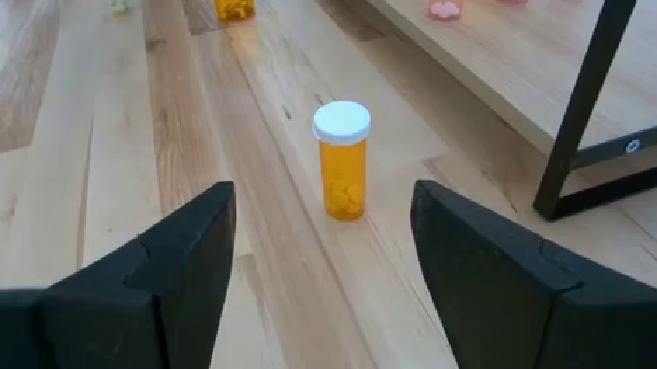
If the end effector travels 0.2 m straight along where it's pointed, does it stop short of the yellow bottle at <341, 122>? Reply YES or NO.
NO.
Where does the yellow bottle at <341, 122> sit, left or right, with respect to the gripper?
Right.
